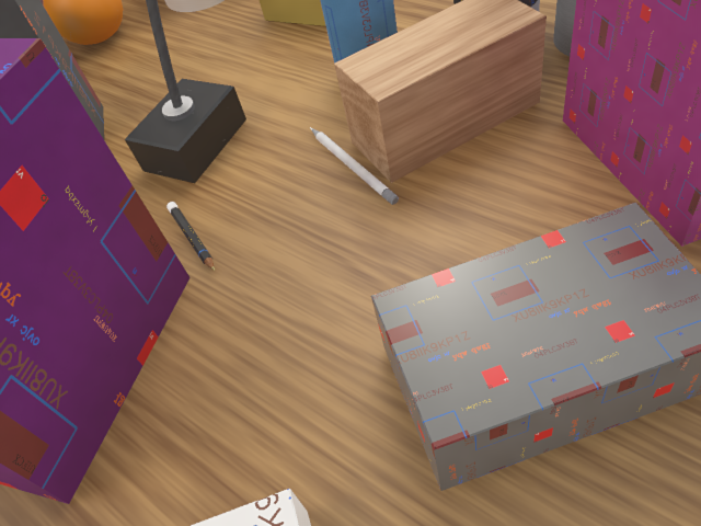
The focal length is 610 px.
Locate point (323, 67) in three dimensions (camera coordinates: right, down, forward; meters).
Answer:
(-0.026, -0.191, 0.596)

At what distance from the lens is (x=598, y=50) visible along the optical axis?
1.333 feet

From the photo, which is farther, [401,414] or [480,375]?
[401,414]

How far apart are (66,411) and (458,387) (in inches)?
8.73

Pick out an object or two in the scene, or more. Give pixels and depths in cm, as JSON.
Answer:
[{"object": "box", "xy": [544, 342], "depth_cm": 30.5}, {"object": "block", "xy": [441, 82], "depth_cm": 43.8}, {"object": "pencil", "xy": [191, 235], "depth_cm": 47.2}, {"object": "pen", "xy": [356, 168], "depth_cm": 48.6}]

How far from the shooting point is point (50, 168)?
12.48 inches

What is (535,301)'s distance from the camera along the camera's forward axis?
0.321 meters

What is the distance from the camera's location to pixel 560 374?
0.962 feet

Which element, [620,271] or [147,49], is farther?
[147,49]

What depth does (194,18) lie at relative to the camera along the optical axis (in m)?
0.705

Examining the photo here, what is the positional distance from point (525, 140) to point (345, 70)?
153mm

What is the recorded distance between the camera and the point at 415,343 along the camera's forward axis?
1.043 ft

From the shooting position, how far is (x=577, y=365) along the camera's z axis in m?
0.295

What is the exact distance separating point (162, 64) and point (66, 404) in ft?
0.930

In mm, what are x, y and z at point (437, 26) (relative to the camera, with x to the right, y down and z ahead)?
(66, -179, 463)

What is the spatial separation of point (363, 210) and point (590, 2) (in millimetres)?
207

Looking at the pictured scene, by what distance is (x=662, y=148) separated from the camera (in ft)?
1.240

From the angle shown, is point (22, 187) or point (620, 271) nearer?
point (22, 187)
